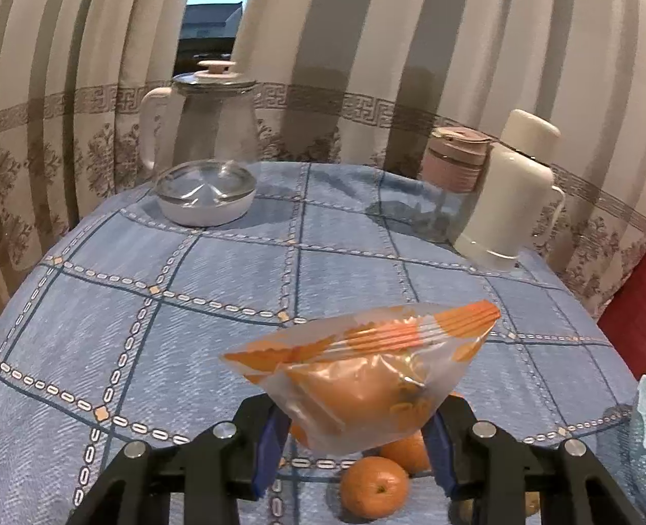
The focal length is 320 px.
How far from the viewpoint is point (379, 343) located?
0.257 feet

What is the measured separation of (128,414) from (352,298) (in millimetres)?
232

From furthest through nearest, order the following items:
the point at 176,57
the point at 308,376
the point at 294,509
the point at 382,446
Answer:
1. the point at 176,57
2. the point at 382,446
3. the point at 294,509
4. the point at 308,376

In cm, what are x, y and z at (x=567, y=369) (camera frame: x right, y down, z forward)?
(28.4, 12.0, 26.9)

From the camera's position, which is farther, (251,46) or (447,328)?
(251,46)

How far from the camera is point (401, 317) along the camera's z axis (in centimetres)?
8.6

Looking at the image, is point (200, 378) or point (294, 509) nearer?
point (294, 509)

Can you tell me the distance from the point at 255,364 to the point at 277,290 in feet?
0.745

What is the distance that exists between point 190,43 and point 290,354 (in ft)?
2.556

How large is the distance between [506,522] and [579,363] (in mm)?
376

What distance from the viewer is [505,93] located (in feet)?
1.574

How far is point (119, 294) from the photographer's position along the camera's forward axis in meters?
0.249

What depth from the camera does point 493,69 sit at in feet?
1.510

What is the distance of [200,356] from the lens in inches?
8.83

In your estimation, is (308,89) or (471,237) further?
(308,89)

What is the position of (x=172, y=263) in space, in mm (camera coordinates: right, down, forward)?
(-159, -1, 306)

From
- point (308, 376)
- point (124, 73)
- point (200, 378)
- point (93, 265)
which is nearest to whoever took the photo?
point (308, 376)

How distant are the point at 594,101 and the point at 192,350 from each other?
2.879ft

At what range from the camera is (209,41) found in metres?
0.558

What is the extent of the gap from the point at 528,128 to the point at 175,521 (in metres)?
0.550

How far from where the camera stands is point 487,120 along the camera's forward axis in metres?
0.509

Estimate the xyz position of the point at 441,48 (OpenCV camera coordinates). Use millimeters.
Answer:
(210, -413, 468)

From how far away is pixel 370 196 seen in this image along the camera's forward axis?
20.81 inches
